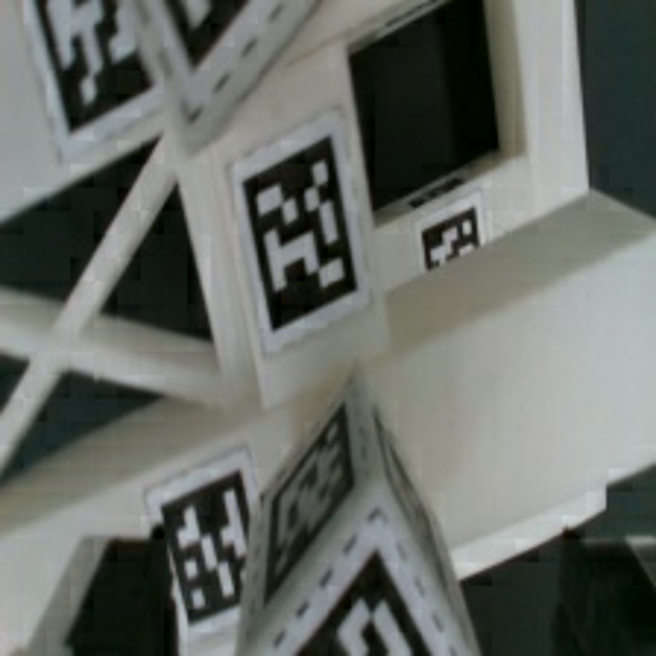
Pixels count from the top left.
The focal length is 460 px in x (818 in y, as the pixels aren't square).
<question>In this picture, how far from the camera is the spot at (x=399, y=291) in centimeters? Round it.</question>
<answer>13 cm</answer>
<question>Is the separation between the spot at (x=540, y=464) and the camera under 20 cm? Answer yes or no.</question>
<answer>yes</answer>
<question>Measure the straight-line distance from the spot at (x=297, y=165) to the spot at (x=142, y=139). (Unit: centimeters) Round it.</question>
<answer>3 cm</answer>
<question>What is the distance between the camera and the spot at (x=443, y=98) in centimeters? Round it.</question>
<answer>20 cm</answer>
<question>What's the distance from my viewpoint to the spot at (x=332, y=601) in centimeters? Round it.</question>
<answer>8 cm</answer>
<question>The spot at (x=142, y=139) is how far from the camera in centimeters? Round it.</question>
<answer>10 cm</answer>
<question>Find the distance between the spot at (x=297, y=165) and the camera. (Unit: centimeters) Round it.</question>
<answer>10 cm</answer>
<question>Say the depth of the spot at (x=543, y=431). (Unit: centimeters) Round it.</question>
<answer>11 cm</answer>
